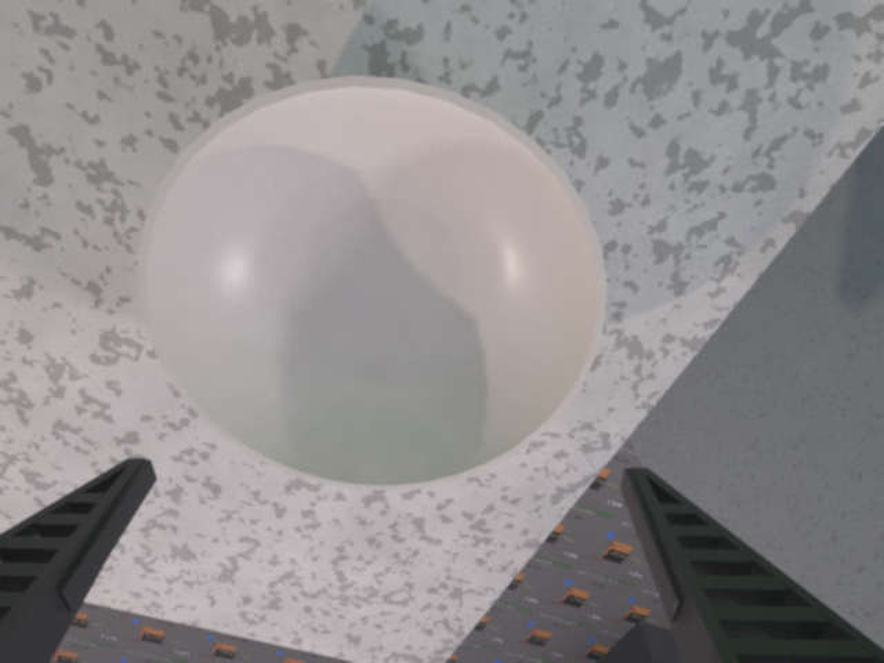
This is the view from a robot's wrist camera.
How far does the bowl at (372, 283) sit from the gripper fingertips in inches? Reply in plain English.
5.5 in.
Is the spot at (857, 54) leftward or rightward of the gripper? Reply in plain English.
Confirmed: right.
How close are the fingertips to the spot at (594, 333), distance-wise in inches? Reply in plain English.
I estimate 4.6 in.
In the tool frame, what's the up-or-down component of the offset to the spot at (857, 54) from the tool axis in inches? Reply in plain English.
Estimate: 2.7 in up.
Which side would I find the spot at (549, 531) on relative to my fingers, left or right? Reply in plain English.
Right!
